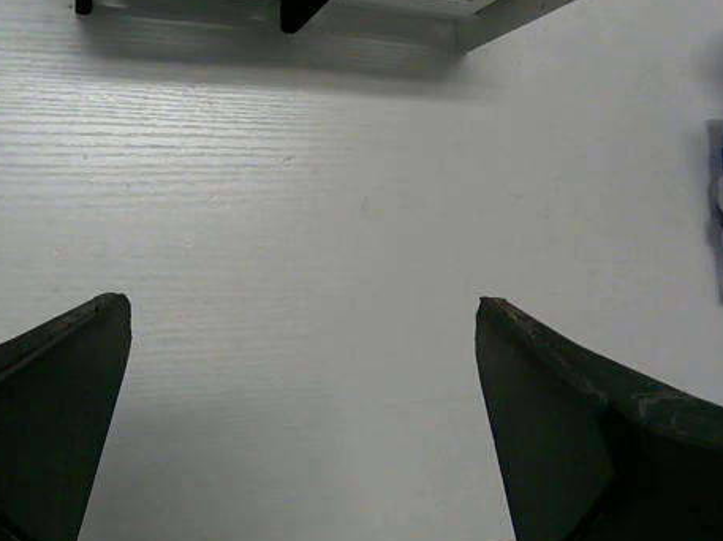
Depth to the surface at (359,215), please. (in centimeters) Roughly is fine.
33
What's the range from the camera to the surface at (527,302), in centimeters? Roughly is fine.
38
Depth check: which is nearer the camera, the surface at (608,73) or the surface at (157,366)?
surface at (157,366)
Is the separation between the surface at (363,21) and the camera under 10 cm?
no
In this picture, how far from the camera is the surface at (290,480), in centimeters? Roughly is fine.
32
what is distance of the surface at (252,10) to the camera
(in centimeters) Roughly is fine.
30
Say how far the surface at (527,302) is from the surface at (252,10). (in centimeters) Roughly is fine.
23
